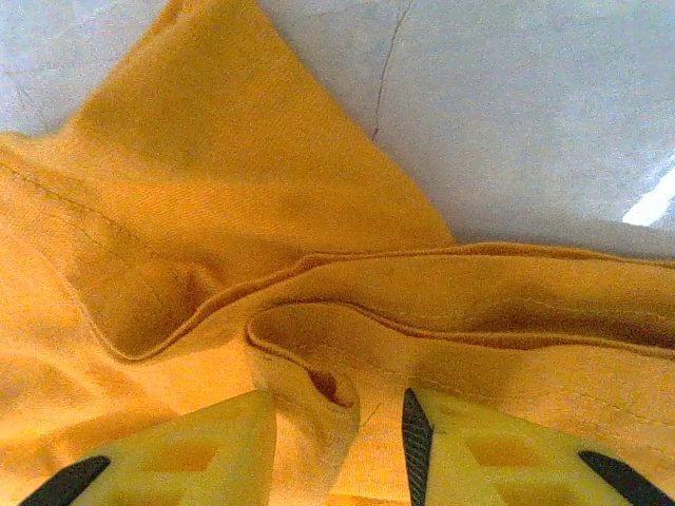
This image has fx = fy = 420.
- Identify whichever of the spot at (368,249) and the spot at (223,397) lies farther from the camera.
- The spot at (223,397)
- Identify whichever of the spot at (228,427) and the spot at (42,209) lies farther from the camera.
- The spot at (42,209)
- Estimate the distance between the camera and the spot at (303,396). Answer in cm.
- 8.8 cm
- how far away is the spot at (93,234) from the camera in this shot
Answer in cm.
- 9.7 cm
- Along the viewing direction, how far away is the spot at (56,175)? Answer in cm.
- 9.1 cm
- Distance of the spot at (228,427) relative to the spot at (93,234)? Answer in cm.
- 5.7 cm
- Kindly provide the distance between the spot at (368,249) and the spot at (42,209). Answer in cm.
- 7.6 cm
